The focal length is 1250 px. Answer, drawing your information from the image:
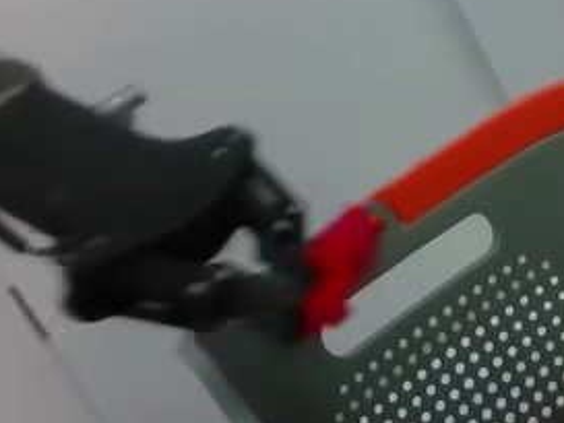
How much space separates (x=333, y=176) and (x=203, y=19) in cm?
14.3

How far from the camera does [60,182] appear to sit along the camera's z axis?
0.45 metres

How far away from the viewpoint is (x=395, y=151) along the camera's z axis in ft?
2.96

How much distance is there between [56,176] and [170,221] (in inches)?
1.67

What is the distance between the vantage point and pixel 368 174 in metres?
0.90

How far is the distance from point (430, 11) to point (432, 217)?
30.2 centimetres

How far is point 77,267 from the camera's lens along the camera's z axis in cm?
45.4

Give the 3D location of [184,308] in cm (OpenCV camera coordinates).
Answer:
(-3.6, 3.6, 47.4)

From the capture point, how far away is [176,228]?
46.7 centimetres

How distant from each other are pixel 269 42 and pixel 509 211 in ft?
0.93

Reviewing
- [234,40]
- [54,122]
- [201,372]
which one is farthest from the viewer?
[234,40]

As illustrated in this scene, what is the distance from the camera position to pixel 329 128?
2.901 feet

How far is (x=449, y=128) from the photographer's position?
0.91 meters

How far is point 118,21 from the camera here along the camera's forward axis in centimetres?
83.2

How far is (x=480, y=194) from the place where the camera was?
0.63 metres

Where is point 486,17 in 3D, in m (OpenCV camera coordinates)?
(0.139, -0.133, 0.843)

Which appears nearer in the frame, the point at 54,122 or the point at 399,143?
the point at 54,122

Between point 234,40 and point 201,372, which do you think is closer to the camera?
point 201,372

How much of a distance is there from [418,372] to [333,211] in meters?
0.28

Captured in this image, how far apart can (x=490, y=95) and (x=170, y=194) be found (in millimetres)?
499

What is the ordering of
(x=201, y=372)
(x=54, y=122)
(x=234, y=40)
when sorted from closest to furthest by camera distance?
1. (x=54, y=122)
2. (x=201, y=372)
3. (x=234, y=40)

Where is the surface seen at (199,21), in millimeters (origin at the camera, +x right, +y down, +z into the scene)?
(-54, -127, 846)
